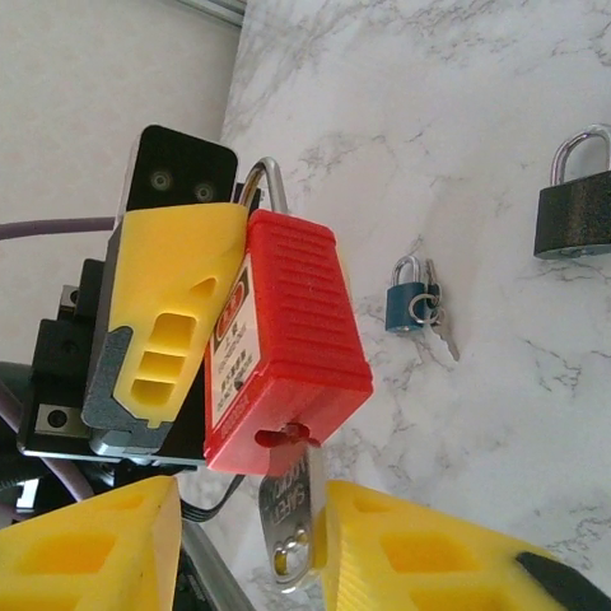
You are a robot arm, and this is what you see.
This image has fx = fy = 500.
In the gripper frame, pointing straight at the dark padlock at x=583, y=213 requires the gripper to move up.
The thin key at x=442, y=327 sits 0.193m from the gripper's fingertips.
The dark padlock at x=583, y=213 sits 0.170m from the gripper's fingertips.
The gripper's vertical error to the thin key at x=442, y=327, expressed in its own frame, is 0.043m down.
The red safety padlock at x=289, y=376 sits 0.027m from the gripper's fingertips.
